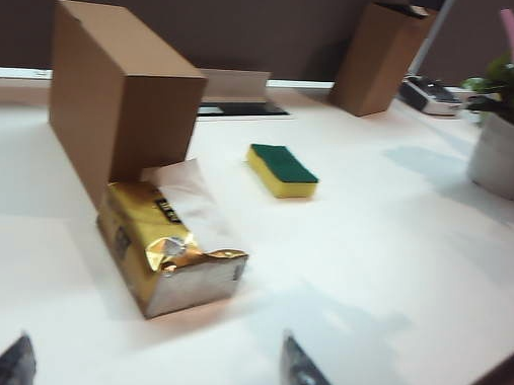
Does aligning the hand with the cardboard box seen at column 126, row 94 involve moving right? Nope.
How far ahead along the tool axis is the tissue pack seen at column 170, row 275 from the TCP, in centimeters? Estimated 23.8 cm.
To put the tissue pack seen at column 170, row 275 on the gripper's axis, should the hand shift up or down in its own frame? It's down in the gripper's frame.
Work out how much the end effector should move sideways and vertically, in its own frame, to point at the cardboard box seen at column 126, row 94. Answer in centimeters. Move 6.5 cm left and 7.0 cm down.
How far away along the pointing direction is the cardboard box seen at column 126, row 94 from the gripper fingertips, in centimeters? About 35.0 cm, forward only.
